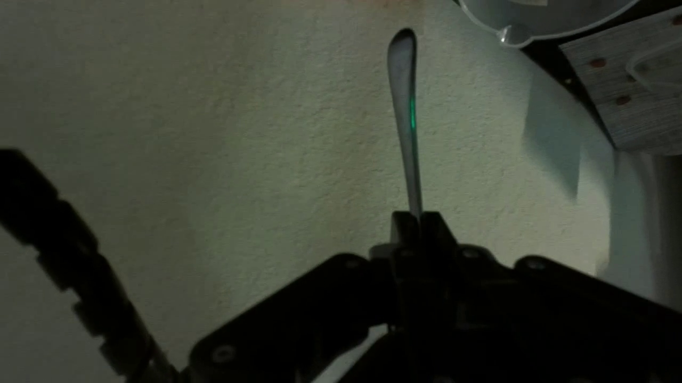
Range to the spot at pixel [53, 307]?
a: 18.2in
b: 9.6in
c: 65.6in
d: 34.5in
b
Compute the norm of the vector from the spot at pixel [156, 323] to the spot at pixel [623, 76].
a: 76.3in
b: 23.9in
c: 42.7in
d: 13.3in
b
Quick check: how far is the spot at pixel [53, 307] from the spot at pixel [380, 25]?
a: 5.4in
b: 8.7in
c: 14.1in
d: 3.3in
c
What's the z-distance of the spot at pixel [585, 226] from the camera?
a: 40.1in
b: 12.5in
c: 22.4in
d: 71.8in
c
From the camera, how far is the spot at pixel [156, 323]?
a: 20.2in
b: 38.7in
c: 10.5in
c
